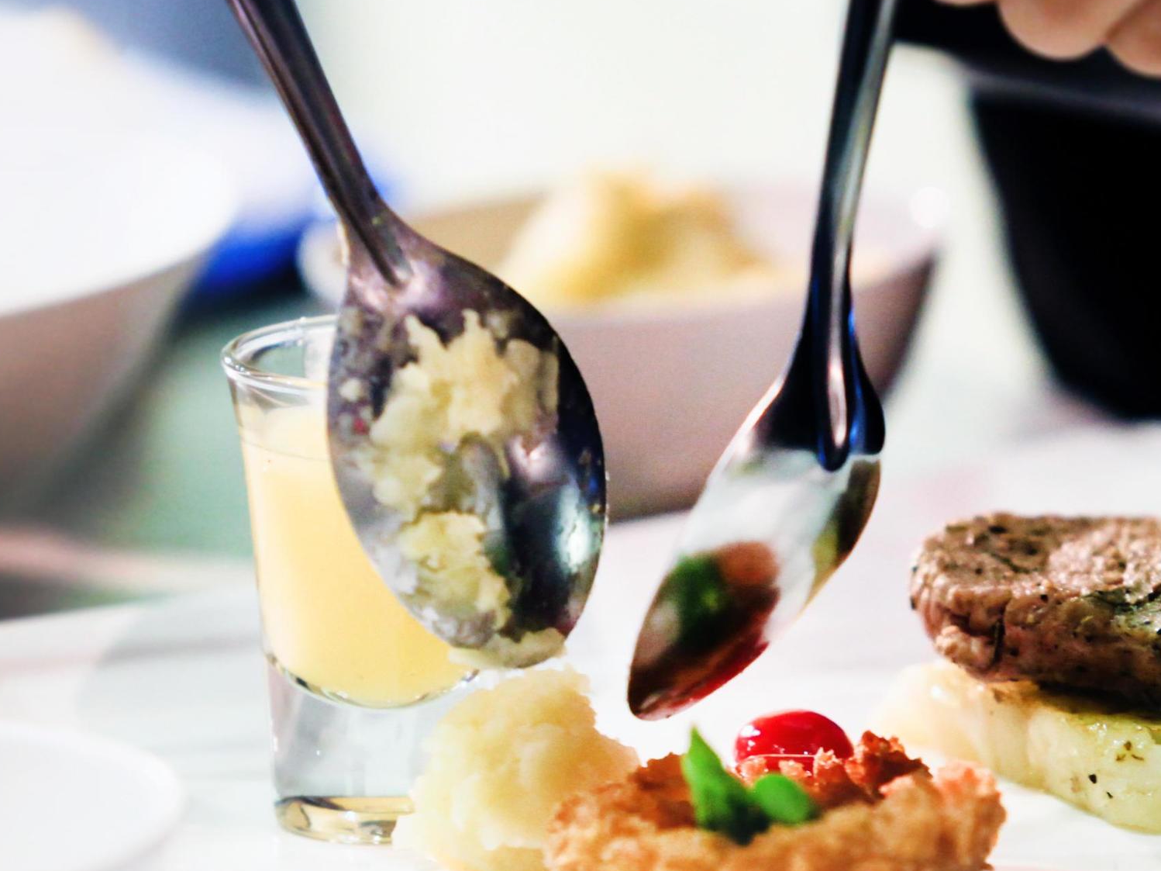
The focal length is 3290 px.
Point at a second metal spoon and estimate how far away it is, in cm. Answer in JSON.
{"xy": [374, 343], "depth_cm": 50.6}
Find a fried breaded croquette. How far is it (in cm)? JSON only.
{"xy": [778, 869], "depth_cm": 46.8}
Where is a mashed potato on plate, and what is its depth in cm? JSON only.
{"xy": [508, 775], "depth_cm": 49.8}
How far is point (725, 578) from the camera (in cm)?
52.0
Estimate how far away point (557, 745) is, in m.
0.504
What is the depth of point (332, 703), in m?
0.524
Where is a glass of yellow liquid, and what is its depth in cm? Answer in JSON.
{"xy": [328, 610], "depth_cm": 52.0}
